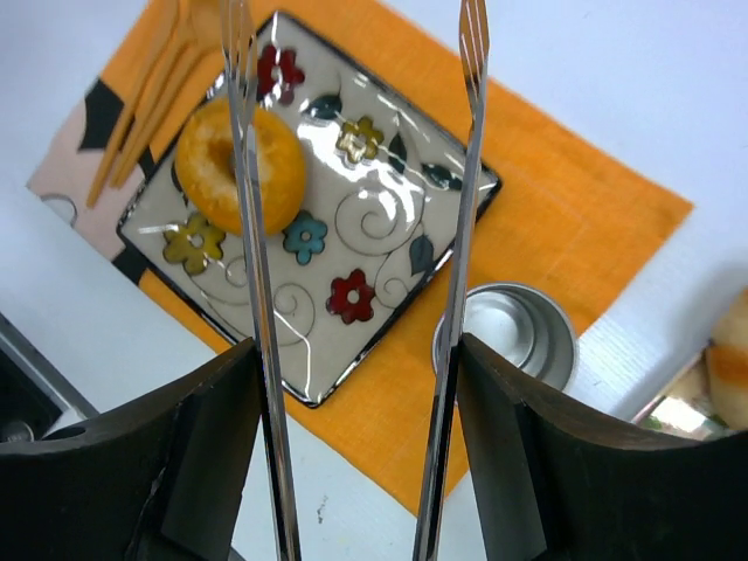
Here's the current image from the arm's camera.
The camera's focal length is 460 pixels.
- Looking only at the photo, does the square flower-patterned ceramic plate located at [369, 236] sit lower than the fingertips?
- no
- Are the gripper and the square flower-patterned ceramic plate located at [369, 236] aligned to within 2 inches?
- no
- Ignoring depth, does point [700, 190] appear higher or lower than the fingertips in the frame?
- higher
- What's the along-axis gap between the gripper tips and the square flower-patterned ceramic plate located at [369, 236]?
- 15.7 centimetres
